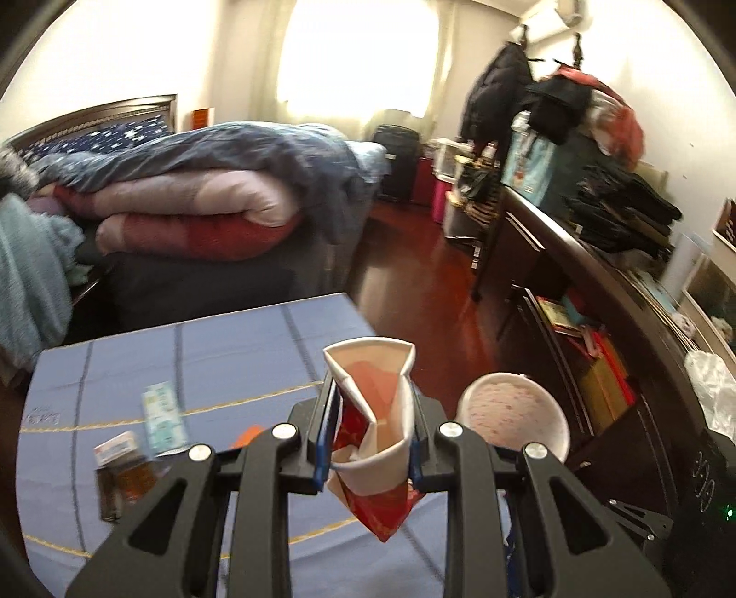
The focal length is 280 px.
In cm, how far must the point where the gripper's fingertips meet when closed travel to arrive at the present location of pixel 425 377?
92.6

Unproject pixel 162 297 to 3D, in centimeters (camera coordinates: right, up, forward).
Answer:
(-46.6, 1.8, 51.4)

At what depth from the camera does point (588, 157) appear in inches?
25.22

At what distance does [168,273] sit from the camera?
0.48m

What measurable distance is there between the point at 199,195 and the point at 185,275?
0.17m

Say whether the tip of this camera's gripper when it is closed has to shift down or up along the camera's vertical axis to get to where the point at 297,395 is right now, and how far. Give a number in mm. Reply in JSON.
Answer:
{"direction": "down", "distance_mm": 65}

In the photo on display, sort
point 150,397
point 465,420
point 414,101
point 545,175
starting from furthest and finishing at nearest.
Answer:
point 414,101
point 545,175
point 465,420
point 150,397

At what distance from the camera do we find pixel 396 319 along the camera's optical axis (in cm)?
124.2

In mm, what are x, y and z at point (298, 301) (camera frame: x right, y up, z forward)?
(-108, 6, 426)

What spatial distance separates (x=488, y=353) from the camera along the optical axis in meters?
1.14

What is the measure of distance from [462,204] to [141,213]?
6.029 ft

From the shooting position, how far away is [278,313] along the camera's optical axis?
15.62 inches

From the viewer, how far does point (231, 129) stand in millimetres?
399

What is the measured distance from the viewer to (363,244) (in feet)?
5.80

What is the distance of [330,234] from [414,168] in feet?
7.53

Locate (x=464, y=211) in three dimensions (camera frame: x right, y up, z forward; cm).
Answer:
(66.2, 65.3, 180.7)

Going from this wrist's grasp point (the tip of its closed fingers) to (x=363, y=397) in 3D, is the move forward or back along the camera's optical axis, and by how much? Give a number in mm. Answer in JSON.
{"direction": "back", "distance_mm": 50}

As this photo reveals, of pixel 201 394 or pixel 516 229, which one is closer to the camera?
pixel 201 394

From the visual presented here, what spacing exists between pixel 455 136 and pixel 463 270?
1.65 meters

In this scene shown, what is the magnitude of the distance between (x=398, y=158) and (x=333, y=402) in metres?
2.66

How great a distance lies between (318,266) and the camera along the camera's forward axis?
535 mm

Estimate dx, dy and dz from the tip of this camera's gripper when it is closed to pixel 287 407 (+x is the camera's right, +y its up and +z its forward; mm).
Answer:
(-87, -74, 149)

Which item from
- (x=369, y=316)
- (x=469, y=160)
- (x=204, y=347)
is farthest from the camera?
(x=469, y=160)

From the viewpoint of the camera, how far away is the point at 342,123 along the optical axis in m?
2.45

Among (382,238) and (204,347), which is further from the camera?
(382,238)

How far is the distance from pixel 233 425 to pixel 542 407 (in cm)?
51.5

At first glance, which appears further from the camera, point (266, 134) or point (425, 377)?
point (425, 377)
